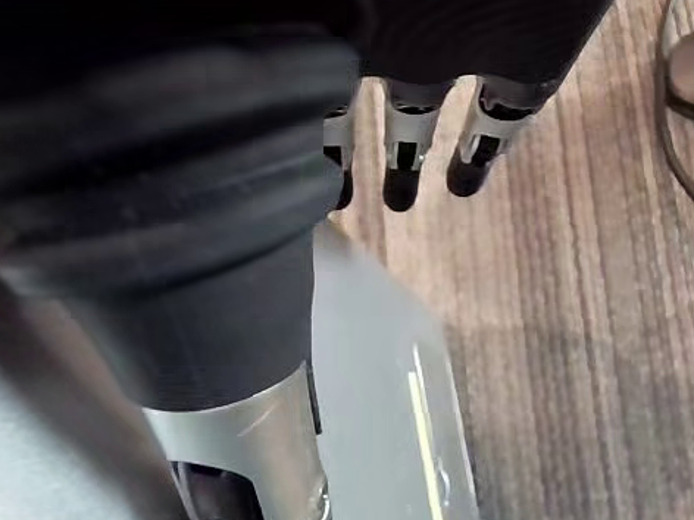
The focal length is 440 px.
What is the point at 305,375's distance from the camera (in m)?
0.063

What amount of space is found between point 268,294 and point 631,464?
0.307 meters

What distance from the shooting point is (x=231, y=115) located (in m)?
0.046

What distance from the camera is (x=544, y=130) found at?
1.057 ft

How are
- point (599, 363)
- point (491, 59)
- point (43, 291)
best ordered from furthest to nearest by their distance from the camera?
point (599, 363) → point (491, 59) → point (43, 291)

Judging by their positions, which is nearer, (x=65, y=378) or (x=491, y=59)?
(x=65, y=378)

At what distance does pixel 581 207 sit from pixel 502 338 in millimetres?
101

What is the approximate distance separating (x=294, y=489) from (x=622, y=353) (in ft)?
0.931

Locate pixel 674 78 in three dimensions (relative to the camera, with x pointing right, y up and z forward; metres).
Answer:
(0.210, 0.116, 0.301)

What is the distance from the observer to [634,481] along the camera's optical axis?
0.858 feet

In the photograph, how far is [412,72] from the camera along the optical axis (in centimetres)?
8.0

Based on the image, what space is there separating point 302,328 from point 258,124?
2.6cm

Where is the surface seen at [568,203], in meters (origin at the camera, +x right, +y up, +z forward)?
(0.150, 0.038, 0.308)

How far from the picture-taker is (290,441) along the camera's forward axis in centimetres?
6.0

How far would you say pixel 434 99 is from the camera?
0.409ft

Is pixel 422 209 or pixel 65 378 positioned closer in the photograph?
pixel 65 378

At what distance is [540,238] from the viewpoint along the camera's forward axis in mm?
308

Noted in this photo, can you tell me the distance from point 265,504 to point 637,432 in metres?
0.291

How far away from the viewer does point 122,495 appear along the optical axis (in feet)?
0.193

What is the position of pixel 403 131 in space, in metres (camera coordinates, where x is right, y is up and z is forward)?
(0.018, 0.040, 0.145)

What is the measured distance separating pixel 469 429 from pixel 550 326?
0.089 meters

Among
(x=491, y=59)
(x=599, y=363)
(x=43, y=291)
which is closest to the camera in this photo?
(x=43, y=291)

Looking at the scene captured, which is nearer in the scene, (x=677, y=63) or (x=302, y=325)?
(x=302, y=325)
